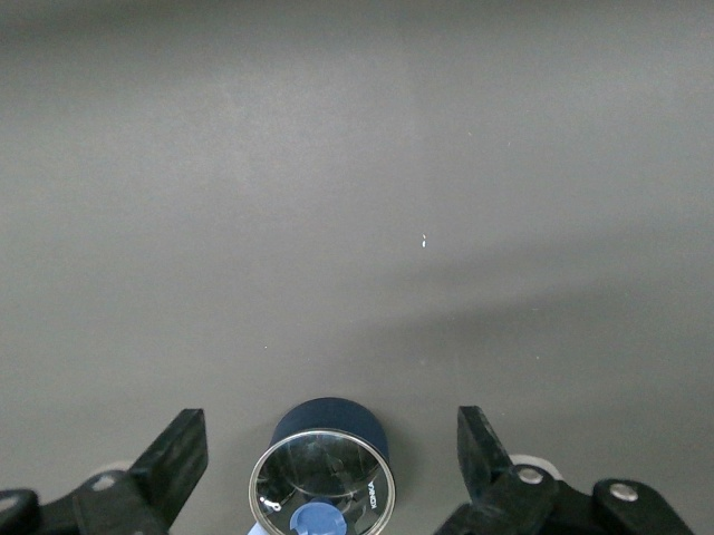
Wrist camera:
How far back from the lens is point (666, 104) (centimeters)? 48.6 centimeters
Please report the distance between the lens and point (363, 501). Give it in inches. 19.4 inches
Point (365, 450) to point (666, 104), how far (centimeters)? 53.3 centimeters
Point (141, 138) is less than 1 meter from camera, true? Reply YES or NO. YES
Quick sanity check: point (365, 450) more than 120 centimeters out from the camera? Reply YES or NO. NO
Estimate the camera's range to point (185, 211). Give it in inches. 20.3 inches
